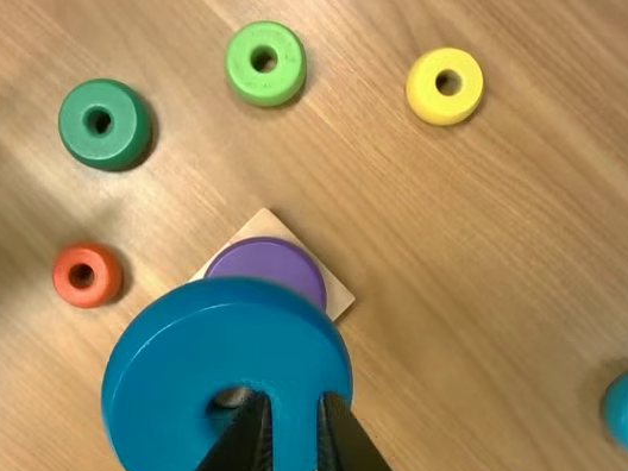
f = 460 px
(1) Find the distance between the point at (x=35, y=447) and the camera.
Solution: It's roughly 30.8 cm from the lens.
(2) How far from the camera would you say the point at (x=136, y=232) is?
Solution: Close to 31.0 cm.
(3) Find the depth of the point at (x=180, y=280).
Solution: I'd estimate 31.2 cm.
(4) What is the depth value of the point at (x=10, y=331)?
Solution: Around 30.7 cm.
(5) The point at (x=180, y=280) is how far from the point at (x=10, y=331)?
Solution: Best guess: 12.5 cm.
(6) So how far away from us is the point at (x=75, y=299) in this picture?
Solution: Maybe 28.9 cm.
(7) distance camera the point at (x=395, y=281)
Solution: Close to 31.8 cm.
